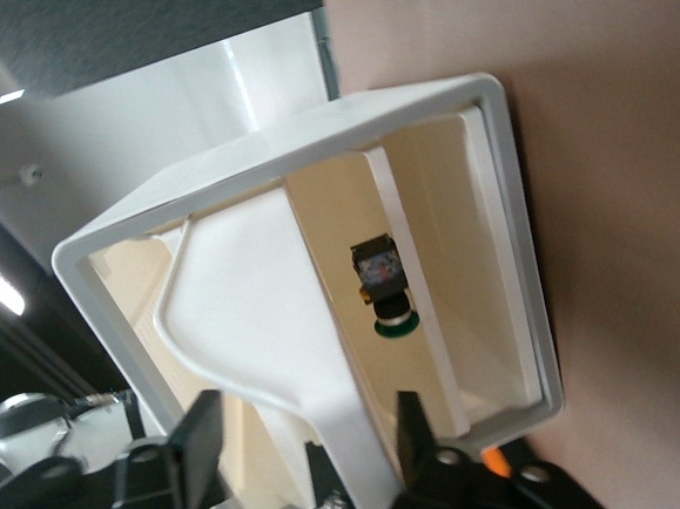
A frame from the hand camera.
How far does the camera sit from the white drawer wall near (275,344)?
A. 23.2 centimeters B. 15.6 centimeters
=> B
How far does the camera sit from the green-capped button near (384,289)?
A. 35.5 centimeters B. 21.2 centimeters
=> A
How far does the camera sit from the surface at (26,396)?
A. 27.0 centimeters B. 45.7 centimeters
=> B
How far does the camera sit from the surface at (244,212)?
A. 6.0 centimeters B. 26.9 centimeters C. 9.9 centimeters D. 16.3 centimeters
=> B
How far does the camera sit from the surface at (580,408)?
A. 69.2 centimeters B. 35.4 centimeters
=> B
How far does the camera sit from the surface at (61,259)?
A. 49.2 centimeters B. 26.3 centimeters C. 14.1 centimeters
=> B
